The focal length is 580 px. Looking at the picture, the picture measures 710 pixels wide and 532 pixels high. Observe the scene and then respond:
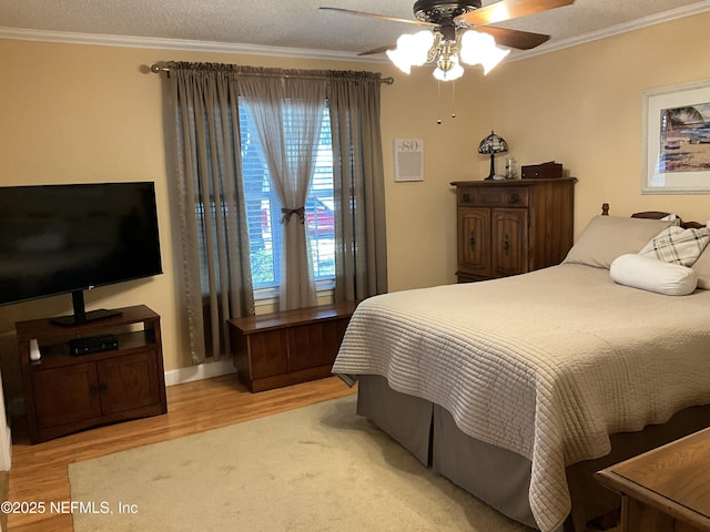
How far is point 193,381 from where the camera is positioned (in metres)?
4.32

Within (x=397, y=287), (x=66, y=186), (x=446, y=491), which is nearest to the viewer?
(x=446, y=491)

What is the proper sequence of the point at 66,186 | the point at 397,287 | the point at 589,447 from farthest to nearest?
the point at 397,287
the point at 66,186
the point at 589,447

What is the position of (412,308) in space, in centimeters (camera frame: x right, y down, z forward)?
(29, 22, 300)

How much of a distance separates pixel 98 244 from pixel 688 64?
3900 mm

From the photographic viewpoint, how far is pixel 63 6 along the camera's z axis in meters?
3.17

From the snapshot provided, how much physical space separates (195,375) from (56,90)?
2165mm

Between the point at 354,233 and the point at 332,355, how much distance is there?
3.37ft

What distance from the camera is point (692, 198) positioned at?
12.5 feet

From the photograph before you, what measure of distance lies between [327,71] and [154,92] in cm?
130

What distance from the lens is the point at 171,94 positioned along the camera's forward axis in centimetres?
400

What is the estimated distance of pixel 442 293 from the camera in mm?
3281

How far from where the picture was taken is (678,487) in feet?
3.88

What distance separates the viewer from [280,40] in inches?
162

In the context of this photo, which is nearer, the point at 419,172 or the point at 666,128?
the point at 666,128

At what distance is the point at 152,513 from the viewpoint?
8.48 ft

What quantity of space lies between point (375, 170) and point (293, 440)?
2.33 metres

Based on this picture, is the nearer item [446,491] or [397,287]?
[446,491]

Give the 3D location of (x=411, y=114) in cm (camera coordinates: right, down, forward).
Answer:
(48, -129, 498)

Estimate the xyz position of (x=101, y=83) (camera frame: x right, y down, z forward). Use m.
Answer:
(-1.68, -1.21, 3.86)

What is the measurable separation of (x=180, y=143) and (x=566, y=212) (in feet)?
9.58

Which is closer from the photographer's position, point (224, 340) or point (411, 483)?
point (411, 483)

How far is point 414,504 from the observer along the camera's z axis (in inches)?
101
